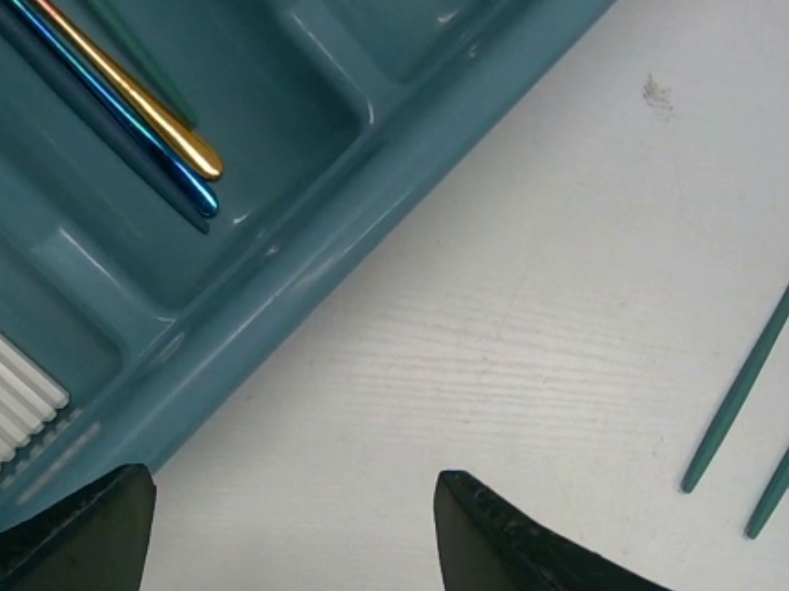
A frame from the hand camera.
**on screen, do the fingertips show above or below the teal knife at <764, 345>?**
Below

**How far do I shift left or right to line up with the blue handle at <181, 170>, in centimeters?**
5.0cm to the left

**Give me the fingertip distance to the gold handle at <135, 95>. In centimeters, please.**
Around 19.6cm

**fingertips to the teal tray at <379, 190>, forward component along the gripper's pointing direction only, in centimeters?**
Around 10.7cm

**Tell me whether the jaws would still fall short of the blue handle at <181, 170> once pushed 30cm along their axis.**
No

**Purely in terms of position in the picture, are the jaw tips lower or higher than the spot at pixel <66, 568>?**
Higher

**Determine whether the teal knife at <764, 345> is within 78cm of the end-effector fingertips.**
Yes

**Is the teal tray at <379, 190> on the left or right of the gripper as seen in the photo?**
Right

